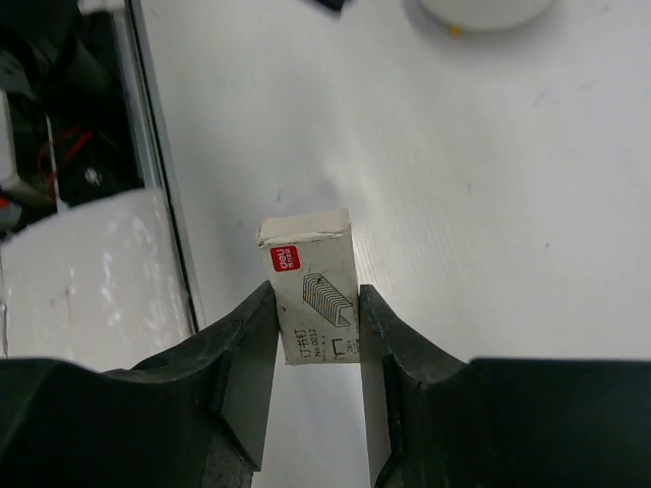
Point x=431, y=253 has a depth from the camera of 32.0 centimetres.
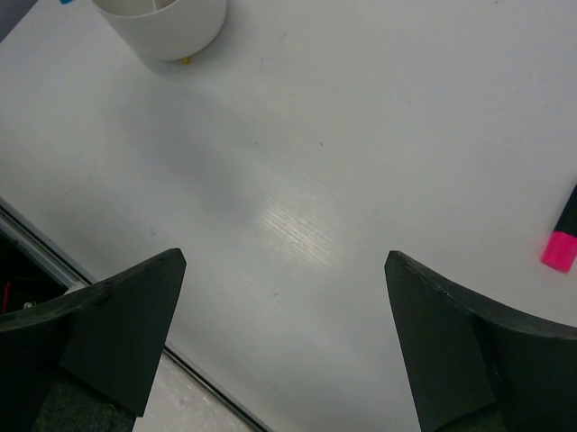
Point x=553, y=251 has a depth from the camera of 34.0 centimetres.
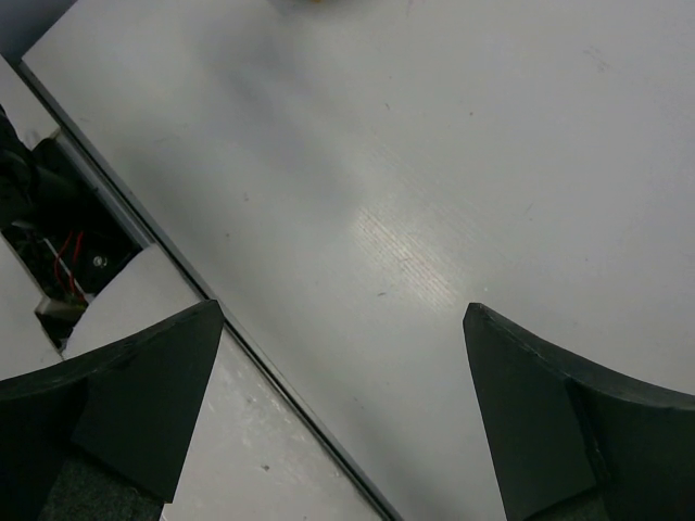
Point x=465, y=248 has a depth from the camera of 35.1 centimetres.
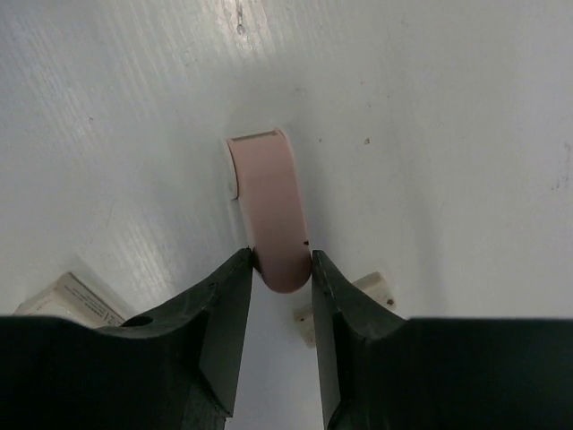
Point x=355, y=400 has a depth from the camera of 6.1 centimetres.
